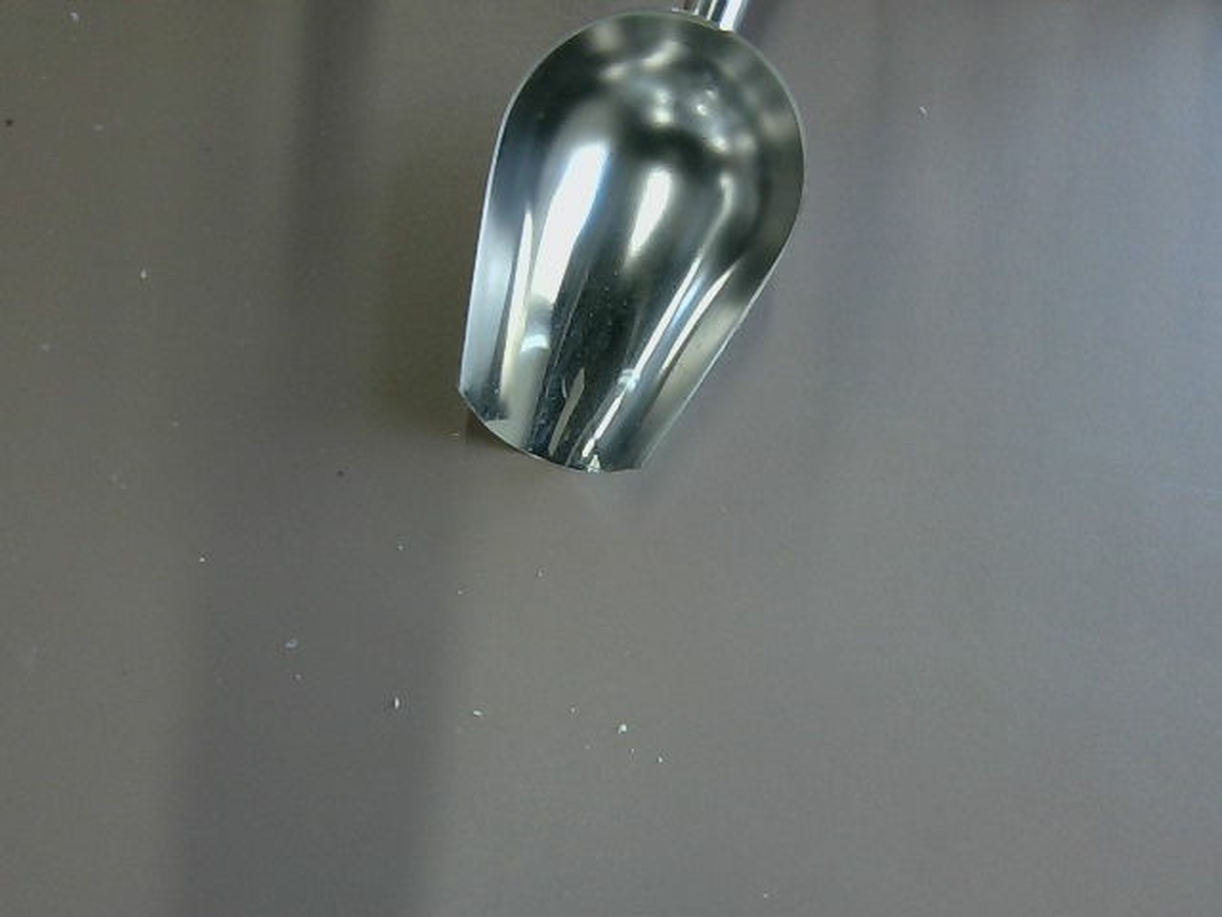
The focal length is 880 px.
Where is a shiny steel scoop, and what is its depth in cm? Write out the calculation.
Pixel: (646, 180)
Opposite edges: (488, 196), (773, 260)
Apparent span = √((773 - 488)² + (260 - 196)²) = 292 px
Real span ≈ 9.3 cm
Distance from the camera = focal length · real span / apparent span = 880 · 9.3 / 292 = 28.0 cm
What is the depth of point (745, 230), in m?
0.288
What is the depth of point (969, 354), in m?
0.319
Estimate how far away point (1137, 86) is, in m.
0.318
